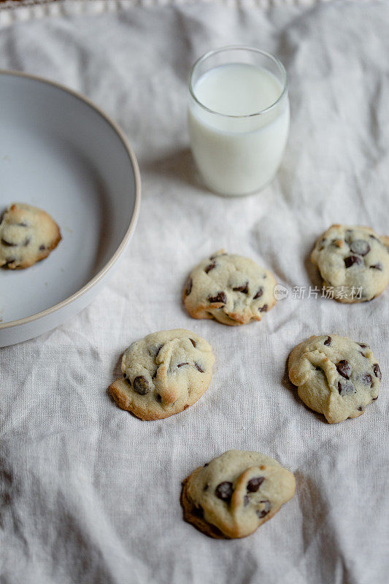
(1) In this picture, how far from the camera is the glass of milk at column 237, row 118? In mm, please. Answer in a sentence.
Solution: The z-distance from the camera to the glass of milk at column 237, row 118 is 549 mm.
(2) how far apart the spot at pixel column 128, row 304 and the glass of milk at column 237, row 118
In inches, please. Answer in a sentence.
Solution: From the spot at pixel column 128, row 304 to the glass of milk at column 237, row 118 it is 5.4 in.
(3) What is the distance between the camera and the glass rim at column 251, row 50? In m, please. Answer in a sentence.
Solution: The camera sees the glass rim at column 251, row 50 at a depth of 0.585 m.
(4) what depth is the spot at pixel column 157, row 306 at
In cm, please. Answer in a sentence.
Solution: The range from the camera to the spot at pixel column 157, row 306 is 55.9 cm.
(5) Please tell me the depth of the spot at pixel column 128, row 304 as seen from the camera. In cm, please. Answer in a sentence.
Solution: The depth of the spot at pixel column 128, row 304 is 55.9 cm.
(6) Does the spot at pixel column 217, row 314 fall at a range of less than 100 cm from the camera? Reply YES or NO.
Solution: YES
